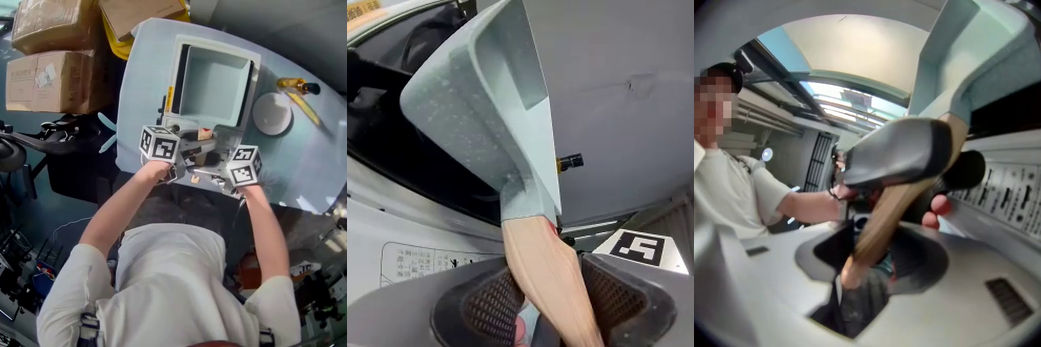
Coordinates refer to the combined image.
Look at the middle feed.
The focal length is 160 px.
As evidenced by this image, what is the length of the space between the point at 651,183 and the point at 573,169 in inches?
35.46

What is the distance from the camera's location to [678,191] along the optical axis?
1.363m

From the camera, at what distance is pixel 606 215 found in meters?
1.938

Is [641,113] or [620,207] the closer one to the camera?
[641,113]

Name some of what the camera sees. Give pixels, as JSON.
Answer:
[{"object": "handle", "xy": [546, 270]}, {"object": "pan", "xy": [481, 91]}]

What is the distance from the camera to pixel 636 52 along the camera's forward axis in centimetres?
34.1

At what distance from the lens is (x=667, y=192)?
1.351m

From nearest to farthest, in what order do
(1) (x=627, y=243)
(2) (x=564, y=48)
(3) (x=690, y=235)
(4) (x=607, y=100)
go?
(1) (x=627, y=243), (2) (x=564, y=48), (4) (x=607, y=100), (3) (x=690, y=235)

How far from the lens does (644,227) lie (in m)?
2.947

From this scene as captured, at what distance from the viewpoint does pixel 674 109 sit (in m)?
0.488

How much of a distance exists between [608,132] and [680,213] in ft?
7.829

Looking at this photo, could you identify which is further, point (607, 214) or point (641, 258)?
point (607, 214)

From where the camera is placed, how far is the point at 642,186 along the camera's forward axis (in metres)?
1.184

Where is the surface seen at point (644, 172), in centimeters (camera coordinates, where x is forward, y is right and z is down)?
(95.4, 91.2, -1.9)

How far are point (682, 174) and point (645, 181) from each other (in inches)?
18.32

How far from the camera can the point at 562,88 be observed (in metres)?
0.488

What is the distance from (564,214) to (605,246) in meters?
1.637

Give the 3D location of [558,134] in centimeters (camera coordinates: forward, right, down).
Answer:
(67.6, 16.1, -17.2)
